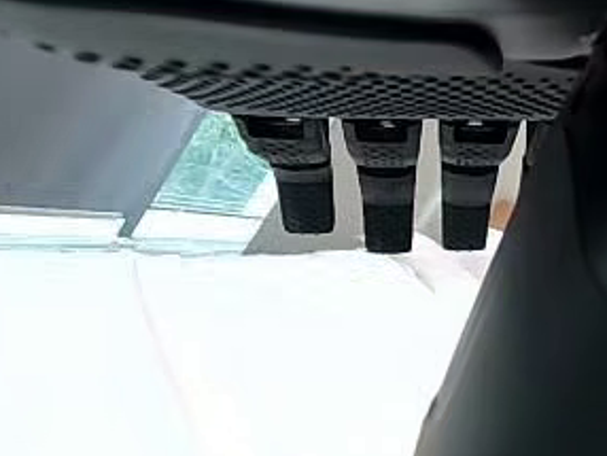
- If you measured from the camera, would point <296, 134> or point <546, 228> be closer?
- Point <546, 228>
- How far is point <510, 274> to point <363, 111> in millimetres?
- Approx. 40 millimeters
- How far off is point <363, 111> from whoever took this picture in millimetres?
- Approx. 95 millimeters
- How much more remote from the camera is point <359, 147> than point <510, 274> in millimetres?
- Approx. 85 millimeters
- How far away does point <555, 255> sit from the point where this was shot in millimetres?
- Approx. 58 millimeters
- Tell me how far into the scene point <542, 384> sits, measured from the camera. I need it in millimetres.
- Approx. 60 millimeters
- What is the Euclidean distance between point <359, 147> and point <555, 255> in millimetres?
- Approx. 94 millimeters
